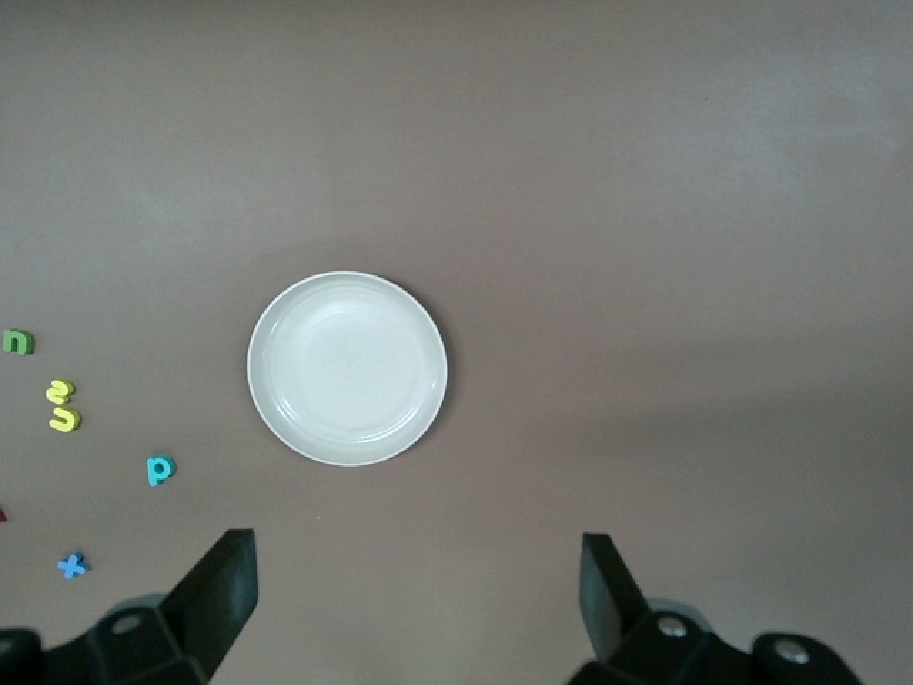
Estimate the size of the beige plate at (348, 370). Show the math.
Physical span ≈ 20.1 cm
Edges: (246, 368), (448, 368)
Span in pixels = 448 − 246 = 202 px
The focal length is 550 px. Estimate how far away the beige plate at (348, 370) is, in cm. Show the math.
Depth = focal length × physical span / span in pixels = 550 × 20.1 / 202 = 54.7 cm
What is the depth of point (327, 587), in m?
0.617
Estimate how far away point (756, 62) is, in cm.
52.4
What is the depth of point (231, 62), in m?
0.525
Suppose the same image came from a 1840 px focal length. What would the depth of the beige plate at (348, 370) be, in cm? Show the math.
Depth = focal length × physical span / span in pixels = 1840 × 20.1 / 202 = 183.1 cm
